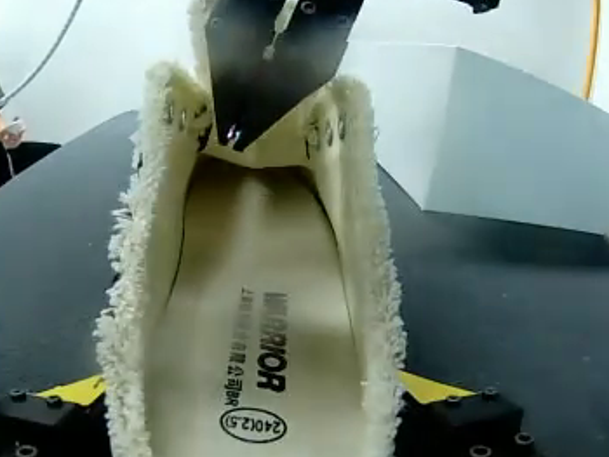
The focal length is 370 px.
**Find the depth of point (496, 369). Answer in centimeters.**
14.6 cm

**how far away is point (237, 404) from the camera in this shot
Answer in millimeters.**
89 mm

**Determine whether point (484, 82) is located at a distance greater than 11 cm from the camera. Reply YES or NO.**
YES

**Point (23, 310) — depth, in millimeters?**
132 mm

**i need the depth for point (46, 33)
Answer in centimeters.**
112.5 cm

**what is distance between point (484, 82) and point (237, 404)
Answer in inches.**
11.3 in

